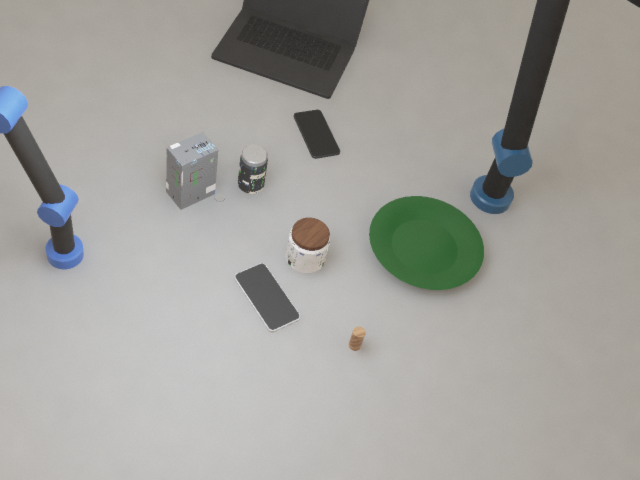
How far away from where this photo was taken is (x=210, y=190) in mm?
1925

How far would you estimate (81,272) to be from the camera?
1.769m

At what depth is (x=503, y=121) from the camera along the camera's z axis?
2241mm

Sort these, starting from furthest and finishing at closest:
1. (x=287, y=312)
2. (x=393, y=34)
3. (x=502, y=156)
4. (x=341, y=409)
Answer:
(x=393, y=34)
(x=502, y=156)
(x=287, y=312)
(x=341, y=409)

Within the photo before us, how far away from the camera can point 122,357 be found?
5.463ft

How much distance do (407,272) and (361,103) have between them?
1.769 feet

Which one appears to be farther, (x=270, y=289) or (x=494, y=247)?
(x=494, y=247)

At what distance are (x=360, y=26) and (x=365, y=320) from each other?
0.889 meters

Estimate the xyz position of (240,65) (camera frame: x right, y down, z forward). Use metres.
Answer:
(-0.206, -0.451, 2.206)

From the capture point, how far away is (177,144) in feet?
5.982

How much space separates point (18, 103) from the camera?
147.6 cm

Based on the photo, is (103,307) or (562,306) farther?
(562,306)

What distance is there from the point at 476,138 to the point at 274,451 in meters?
1.009

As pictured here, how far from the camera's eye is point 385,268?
1862 mm

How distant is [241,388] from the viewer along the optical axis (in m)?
1.662

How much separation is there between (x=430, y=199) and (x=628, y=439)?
0.679 metres

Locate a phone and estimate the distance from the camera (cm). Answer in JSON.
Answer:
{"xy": [316, 134], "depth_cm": 210.0}

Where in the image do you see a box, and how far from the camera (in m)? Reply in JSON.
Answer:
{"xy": [191, 170], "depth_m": 1.823}

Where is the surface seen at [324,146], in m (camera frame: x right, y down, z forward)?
(0.011, -0.228, 2.079)
